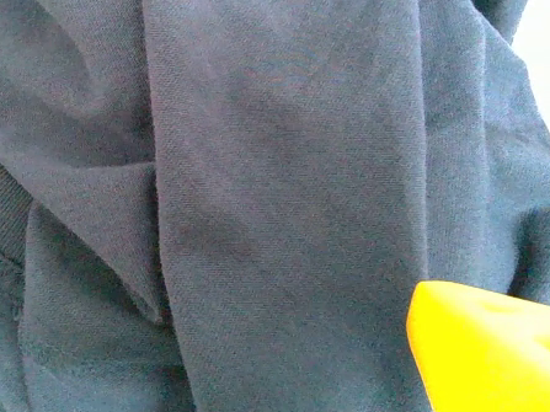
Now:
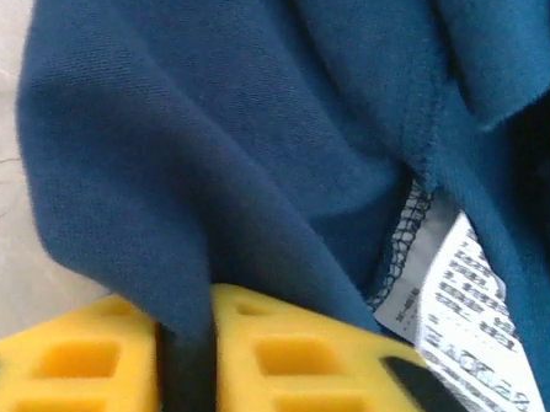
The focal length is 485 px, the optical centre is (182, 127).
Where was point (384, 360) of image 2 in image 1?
on the gripper
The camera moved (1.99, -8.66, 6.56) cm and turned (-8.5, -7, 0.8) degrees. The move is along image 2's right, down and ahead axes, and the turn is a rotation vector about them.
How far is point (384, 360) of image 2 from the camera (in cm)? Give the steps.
In image 1: it moves with the camera, so can't triangulate
Depth by eye ≈ 6.2 cm
